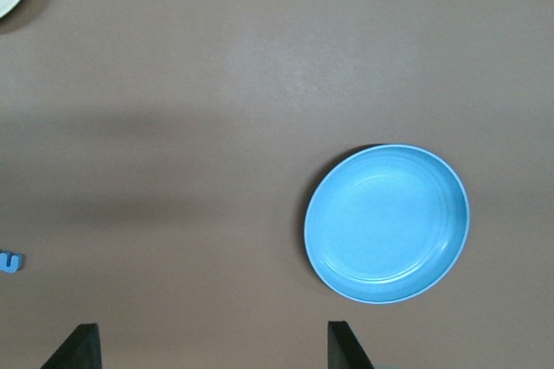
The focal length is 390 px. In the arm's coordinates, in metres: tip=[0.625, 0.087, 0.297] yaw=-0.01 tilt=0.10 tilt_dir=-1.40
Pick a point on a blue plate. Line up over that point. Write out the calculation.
Blue plate: at (386, 223)
Where the gripper would land: (224, 183)
Offset right in the picture ≈ 0.196 m
Offset up in the picture ≈ -0.053 m
Picture right, in the arm's axes = (cos(yaw), sin(yaw)) = (cos(-0.01), sin(-0.01)) = (1.000, -0.010)
Picture up, in the arm's axes = (-sin(yaw), cos(yaw)) = (0.010, 1.000)
Move = offset right × picture right + offset up × picture up = 0.196 × (1.000, -0.010) + (-0.053) × (0.010, 1.000) = (0.195, -0.055) m
New position = tip + move = (0.625, 0.087) + (0.195, -0.055) = (0.820, 0.032) m
Length of the move = √(0.195² + (-0.055)²) = 0.203 m
Already lined up (within 0.02 m)? 0.203 ≥ 0.02, so no
